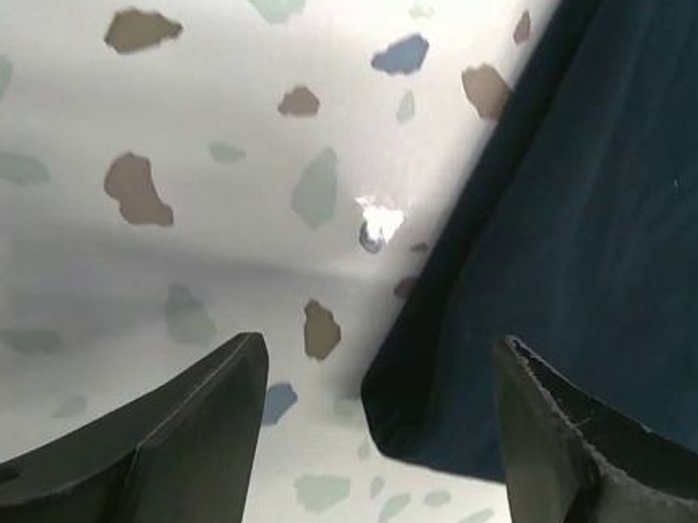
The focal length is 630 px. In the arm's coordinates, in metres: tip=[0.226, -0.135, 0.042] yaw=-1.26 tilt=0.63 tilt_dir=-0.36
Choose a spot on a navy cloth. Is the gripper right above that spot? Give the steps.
Navy cloth: at (687, 212)
Going straight down, the gripper lands at: (332, 289)
Gap right in the image ≈ 0.126 m
Gap up in the image ≈ 0.009 m
Image right, in the arm's axes = (cos(yaw), sin(yaw)) = (cos(-1.26), sin(-1.26)) = (0.306, -0.952)
Image up, in the arm's axes = (-sin(yaw), cos(yaw)) = (0.952, 0.306)
Move = gap right × image right + gap up × image up = 0.126 × (0.306, -0.952) + 0.009 × (0.952, 0.306) = (0.047, -0.117) m
New position = tip + move = (0.226, -0.135) + (0.047, -0.117) = (0.273, -0.252) m
Distance to move = √(0.047² + (-0.117)²) = 0.126 m
Lined up (within 0.02 m)? 0.126 ≥ 0.02, so no
